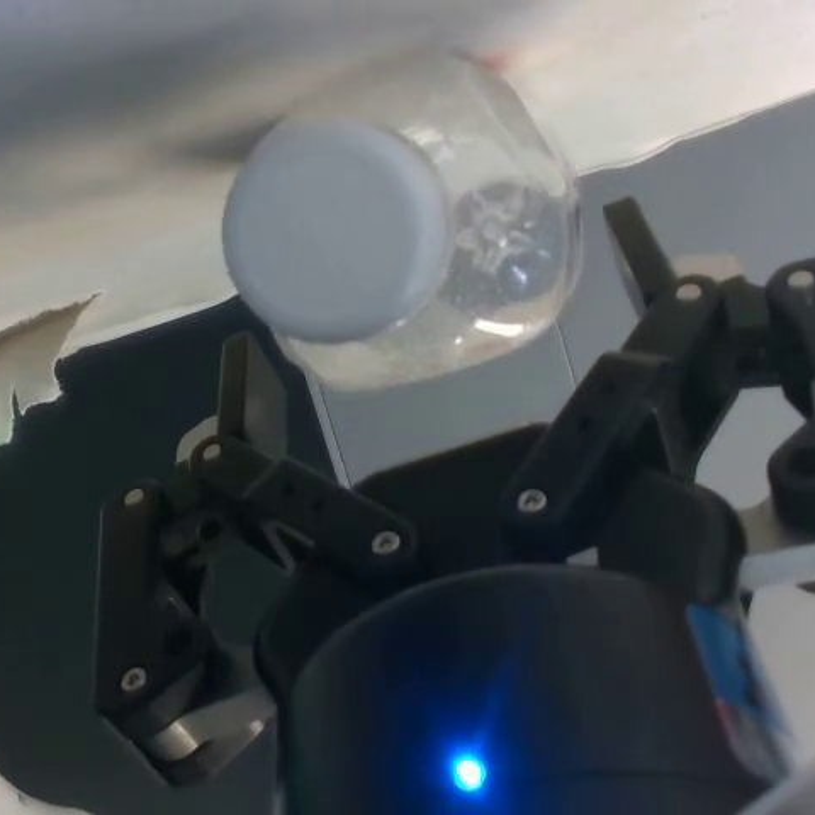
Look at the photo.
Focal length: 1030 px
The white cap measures 3.3 cm across.
